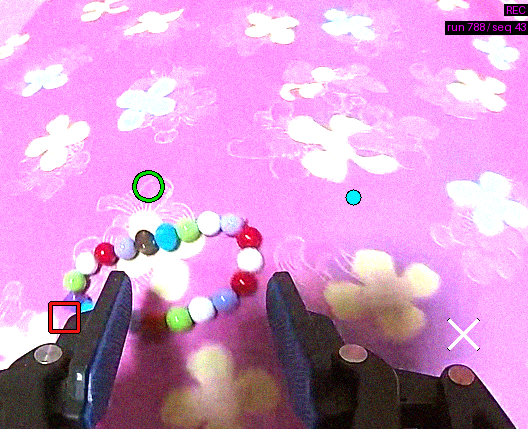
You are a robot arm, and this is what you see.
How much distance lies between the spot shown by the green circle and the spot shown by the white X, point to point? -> 15.1 cm.
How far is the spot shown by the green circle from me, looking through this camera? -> 16.7 cm.
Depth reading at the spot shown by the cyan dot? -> 15.9 cm.
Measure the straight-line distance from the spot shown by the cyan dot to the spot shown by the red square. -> 13.2 cm.
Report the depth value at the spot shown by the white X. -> 12.6 cm.
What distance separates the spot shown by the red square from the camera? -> 13.5 cm.
